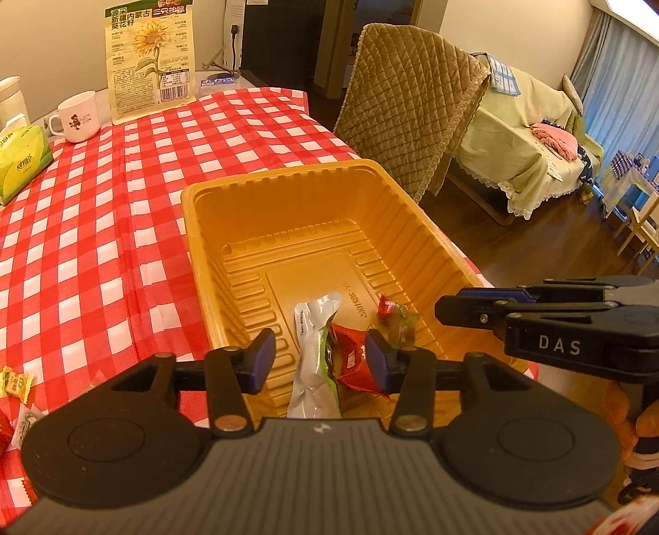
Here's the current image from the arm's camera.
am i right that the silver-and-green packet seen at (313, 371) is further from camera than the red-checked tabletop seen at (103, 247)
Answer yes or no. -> no
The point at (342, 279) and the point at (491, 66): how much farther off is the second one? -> 108 cm
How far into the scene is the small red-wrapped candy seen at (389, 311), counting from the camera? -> 26 cm
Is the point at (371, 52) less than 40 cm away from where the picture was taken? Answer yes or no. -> no
